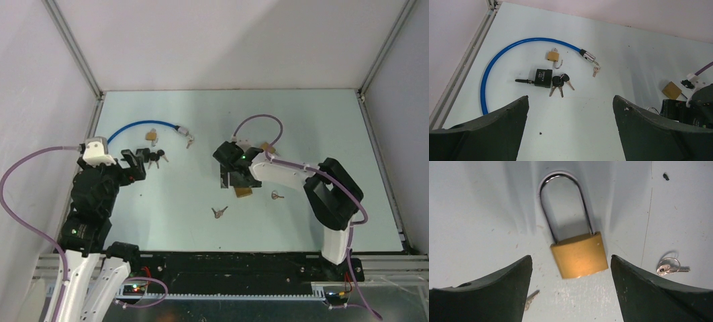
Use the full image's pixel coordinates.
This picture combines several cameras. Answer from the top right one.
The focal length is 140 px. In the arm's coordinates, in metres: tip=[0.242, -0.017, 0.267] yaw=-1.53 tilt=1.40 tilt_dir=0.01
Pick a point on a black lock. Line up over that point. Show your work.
Black lock: at (544, 78)
Going straight down, the gripper lands at: (553, 138)
Offset right in the picture ≈ -0.039 m
Offset up in the picture ≈ 0.164 m
Picture right, in the arm's axes = (cos(yaw), sin(yaw)) = (cos(-1.53), sin(-1.53)) = (0.041, -0.999)
Picture up, in the arm's axes = (-sin(yaw), cos(yaw)) = (0.999, 0.041)
Move = offset right * picture right + offset up * picture up = -0.039 * (0.041, -0.999) + 0.164 * (0.999, 0.041) = (0.162, 0.046) m
Target = tip + move = (0.242, -0.017) + (0.162, 0.046) = (0.404, 0.029) m
Distance to move = sqrt(0.162^2 + 0.046^2) = 0.168 m
Lined up already (within 0.02 m)? 0.168 >= 0.02, so no
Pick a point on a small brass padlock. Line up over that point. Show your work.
Small brass padlock: at (554, 55)
Going straight down, the gripper lands at: (553, 138)
Offset right in the picture ≈ -0.014 m
Offset up in the picture ≈ 0.264 m
Picture right, in the arm's axes = (cos(yaw), sin(yaw)) = (cos(-1.53), sin(-1.53)) = (0.041, -0.999)
Picture up, in the arm's axes = (-sin(yaw), cos(yaw)) = (0.999, 0.041)
Move = offset right * picture right + offset up * picture up = -0.014 * (0.041, -0.999) + 0.264 * (0.999, 0.041) = (0.263, 0.025) m
Target = tip + move = (0.242, -0.017) + (0.263, 0.025) = (0.505, 0.008) m
Distance to move = sqrt(0.263^2 + 0.025^2) = 0.264 m
Lined up already (within 0.02 m)? 0.264 >= 0.02, so no
